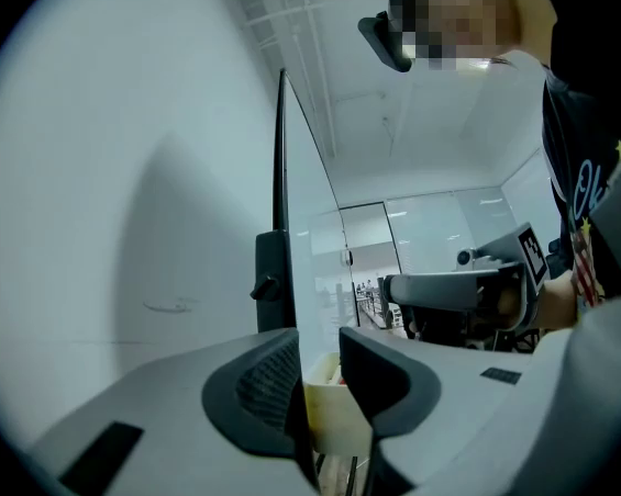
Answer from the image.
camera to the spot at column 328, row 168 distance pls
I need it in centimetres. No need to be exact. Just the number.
256
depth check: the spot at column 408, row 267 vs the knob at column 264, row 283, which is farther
spot at column 408, row 267
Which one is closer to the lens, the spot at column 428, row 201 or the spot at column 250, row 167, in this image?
spot at column 250, row 167
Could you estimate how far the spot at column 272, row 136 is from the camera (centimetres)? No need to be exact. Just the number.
113
